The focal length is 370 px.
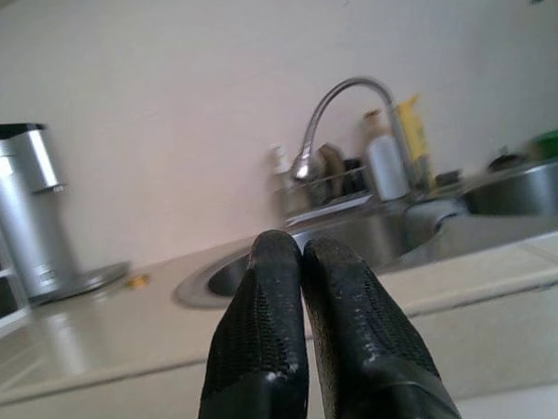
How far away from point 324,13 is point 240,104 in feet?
0.92

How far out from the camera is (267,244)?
0.293 feet

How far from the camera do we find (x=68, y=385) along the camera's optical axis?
0.37 metres

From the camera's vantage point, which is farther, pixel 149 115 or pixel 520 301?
pixel 149 115

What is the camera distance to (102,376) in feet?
1.17

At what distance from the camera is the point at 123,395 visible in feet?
1.16

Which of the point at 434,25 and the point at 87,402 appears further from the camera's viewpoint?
the point at 434,25

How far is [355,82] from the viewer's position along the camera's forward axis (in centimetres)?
68.6

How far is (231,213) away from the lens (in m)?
0.91

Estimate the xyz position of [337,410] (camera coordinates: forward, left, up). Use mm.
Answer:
(63, -10, -34)

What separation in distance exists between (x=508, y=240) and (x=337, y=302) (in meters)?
0.35

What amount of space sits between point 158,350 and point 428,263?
0.892 ft

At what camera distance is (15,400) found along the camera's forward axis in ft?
1.28

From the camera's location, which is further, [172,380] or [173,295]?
[173,295]

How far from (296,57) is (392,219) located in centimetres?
43.6

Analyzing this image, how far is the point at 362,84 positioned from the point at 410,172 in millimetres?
192

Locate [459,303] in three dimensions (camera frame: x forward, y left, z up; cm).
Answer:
(28.2, -13.6, -7.2)

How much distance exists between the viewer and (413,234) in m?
0.63

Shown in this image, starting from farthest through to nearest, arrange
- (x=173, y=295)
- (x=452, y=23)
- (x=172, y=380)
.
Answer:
1. (x=452, y=23)
2. (x=173, y=295)
3. (x=172, y=380)

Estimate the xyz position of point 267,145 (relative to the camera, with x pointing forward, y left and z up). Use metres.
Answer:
(0.883, 0.030, 0.151)

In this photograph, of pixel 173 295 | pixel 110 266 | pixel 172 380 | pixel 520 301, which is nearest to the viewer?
pixel 520 301

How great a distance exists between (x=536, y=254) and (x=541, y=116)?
67.2 centimetres

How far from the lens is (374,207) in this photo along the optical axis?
0.79 metres
